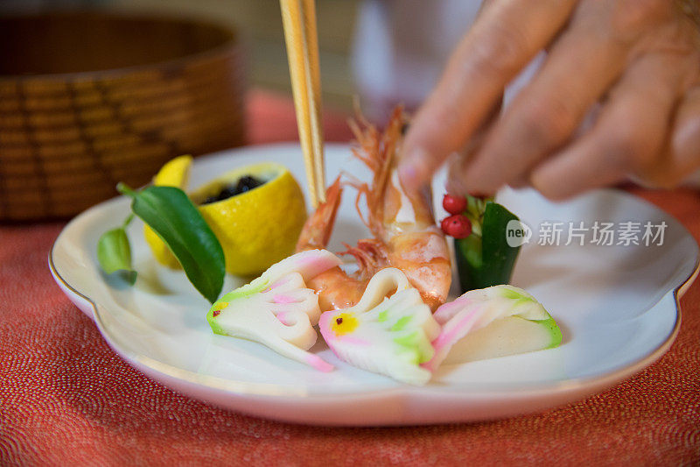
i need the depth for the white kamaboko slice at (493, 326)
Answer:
34.1 centimeters
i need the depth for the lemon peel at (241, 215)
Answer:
40.7 centimeters
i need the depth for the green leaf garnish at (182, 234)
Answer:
39.4 centimeters
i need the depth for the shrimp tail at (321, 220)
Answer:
40.2 centimeters
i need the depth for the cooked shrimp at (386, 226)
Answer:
40.7 centimeters
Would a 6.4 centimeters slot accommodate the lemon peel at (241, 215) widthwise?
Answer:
Yes
